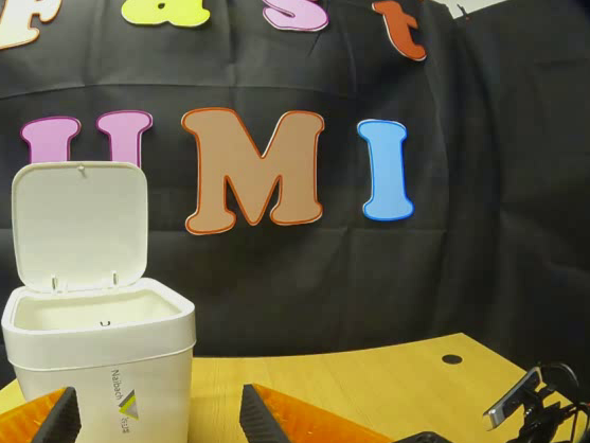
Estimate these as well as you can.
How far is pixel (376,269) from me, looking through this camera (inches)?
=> 32.5 in
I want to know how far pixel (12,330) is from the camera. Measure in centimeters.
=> 19.0 cm
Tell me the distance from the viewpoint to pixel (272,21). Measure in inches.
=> 28.1 in
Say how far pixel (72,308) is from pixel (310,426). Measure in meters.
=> 0.392 m
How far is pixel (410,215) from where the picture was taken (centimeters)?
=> 82.7 cm
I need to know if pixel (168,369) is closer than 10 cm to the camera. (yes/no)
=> no
